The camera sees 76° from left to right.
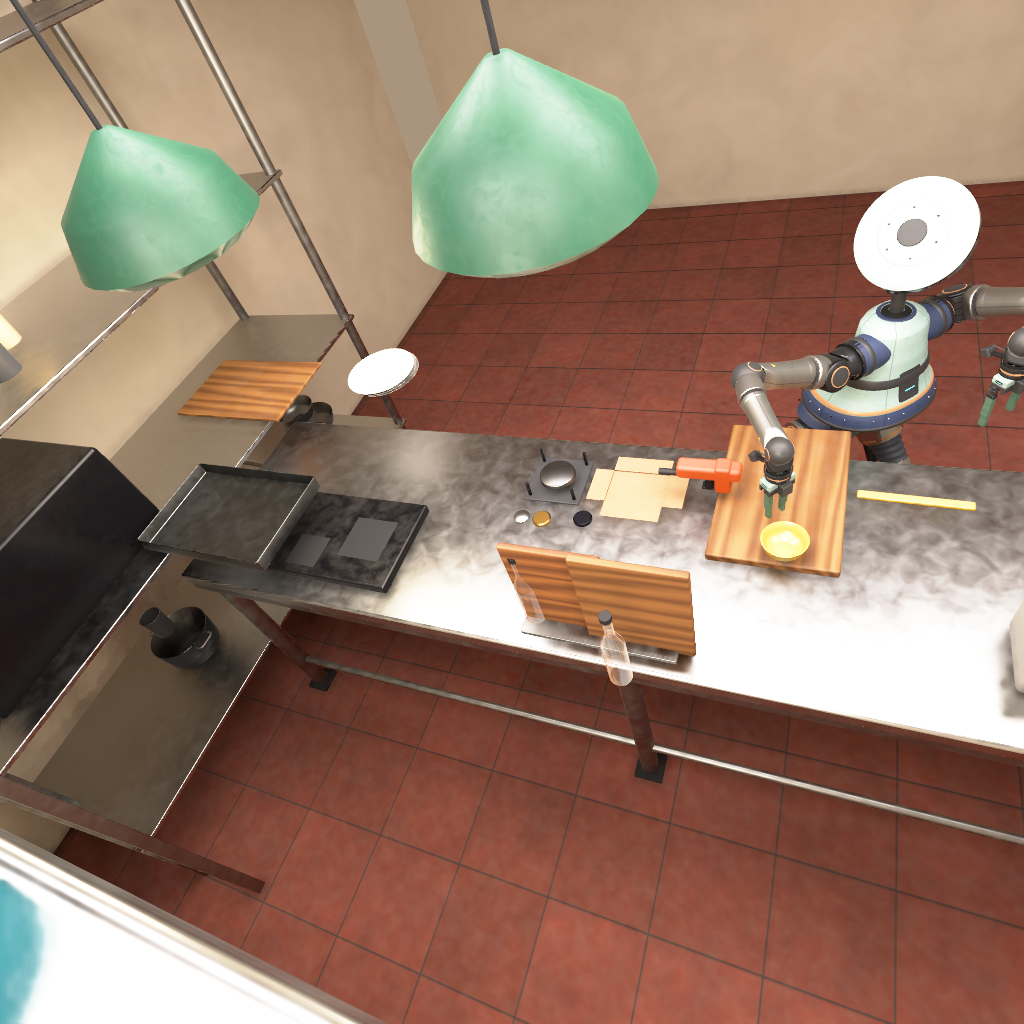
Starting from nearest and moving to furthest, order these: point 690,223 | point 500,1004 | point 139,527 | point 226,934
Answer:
point 500,1004, point 139,527, point 226,934, point 690,223

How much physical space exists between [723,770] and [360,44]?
4.393 m

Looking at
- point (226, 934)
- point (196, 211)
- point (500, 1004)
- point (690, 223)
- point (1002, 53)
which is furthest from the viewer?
point (690, 223)

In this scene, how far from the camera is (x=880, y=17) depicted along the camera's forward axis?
3.661 meters

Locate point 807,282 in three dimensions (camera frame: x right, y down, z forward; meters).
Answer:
(1.779, -1.382, 3.925)

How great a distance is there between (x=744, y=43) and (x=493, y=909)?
4.778 metres

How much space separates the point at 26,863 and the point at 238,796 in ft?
9.603

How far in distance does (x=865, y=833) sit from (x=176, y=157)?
8.672 feet

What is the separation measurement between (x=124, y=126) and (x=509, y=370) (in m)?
2.254

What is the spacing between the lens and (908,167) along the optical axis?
4.177 m

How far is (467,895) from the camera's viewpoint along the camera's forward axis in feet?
7.407

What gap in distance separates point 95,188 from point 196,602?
2.011 meters

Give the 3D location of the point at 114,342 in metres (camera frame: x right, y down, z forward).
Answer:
(-1.679, -0.716, 2.753)

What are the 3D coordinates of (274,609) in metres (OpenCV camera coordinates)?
(-1.013, 0.416, 2.782)

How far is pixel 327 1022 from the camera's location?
141mm

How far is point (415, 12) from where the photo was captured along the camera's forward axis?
174.72 inches

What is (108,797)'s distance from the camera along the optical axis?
2398 mm

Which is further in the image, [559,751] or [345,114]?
[345,114]

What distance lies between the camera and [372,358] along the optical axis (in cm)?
248.6

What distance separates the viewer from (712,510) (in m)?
1.924

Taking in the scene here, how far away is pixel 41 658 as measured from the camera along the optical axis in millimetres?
1983

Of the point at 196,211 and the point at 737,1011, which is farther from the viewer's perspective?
the point at 737,1011
